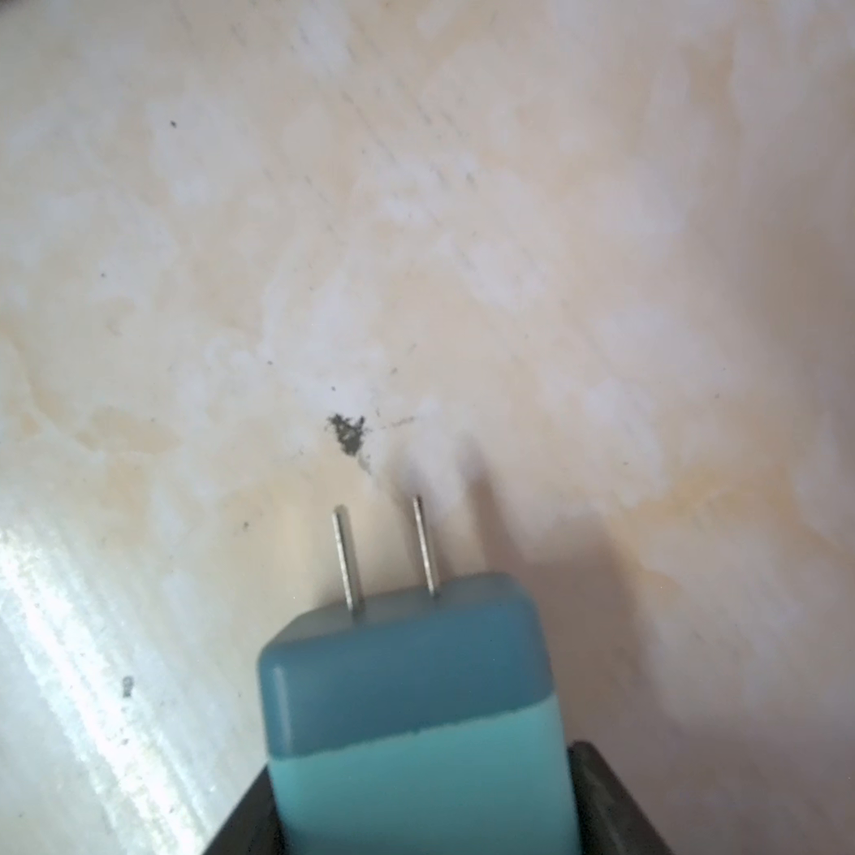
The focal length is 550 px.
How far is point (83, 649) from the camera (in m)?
0.102
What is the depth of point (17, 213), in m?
0.108
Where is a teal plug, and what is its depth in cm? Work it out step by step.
Pixel: (415, 728)
Opposite edges: (269, 760), (559, 716)
Apparent size = √((559 − 269)² + (760 − 716)²) = 293 px
Real size ≈ 3.9 cm
Depth = focal length × real size ÷ apparent size = 550 × 3.9 ÷ 293 = 7.3 cm
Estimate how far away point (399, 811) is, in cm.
7.2
